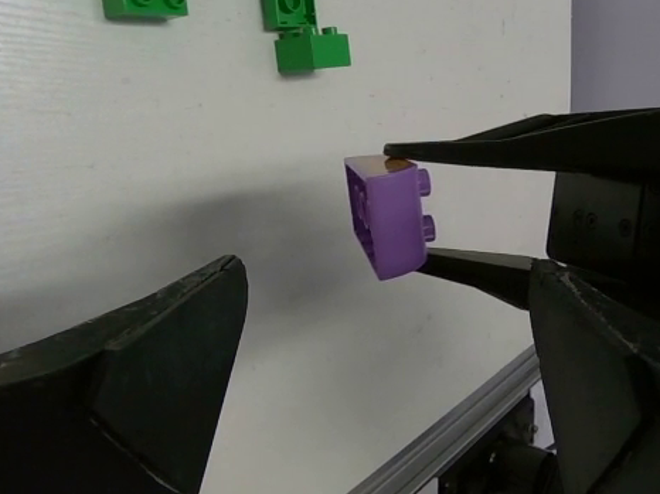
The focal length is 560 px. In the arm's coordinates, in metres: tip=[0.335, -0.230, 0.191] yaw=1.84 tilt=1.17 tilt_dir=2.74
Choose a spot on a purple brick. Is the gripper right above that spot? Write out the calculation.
Purple brick: at (385, 187)
Where the gripper would land: (75, 228)
Gap right in the image ≈ 0.013 m
Gap up in the image ≈ 0.021 m
Image right, in the arm's axes = (cos(yaw), sin(yaw)) = (cos(1.84), sin(1.84)) = (-0.266, 0.964)
Image up, in the arm's axes = (-sin(yaw), cos(yaw)) = (-0.964, -0.266)
Move = gap right * image right + gap up * image up = 0.013 * (-0.266, 0.964) + 0.021 * (-0.964, -0.266) = (-0.024, 0.007) m
Goal = tip + move = (0.335, -0.230) + (-0.024, 0.007) = (0.311, -0.223) m
Distance to move = sqrt((-0.024)^2 + 0.007^2) = 0.025 m
Lined up (within 0.02 m)? 0.025 >= 0.02, so no
